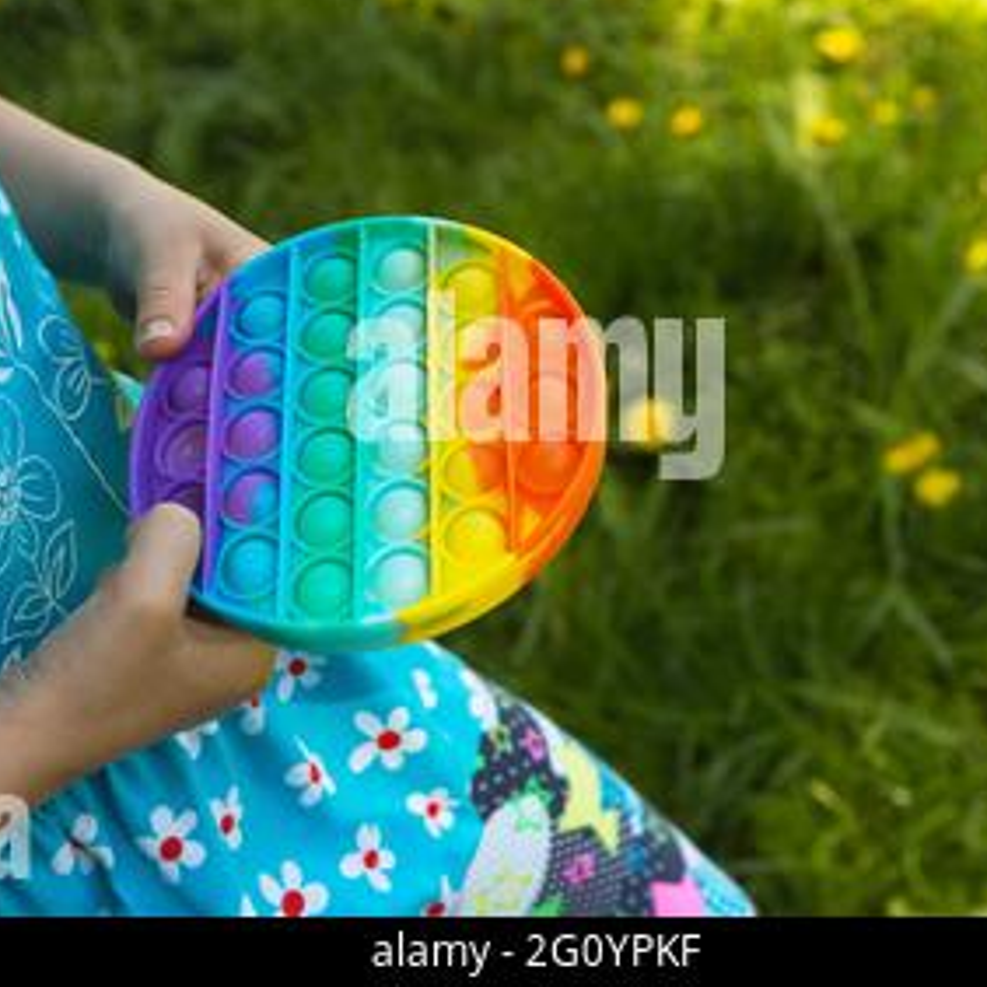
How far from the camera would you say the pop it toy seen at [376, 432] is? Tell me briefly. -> Somewhere near 80.0 cm.
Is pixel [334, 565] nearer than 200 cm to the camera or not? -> Yes.
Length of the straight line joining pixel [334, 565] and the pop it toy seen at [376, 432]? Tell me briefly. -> About 4.1 cm apart.
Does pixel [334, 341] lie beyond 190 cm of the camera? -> No.
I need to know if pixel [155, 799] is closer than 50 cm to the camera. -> No.
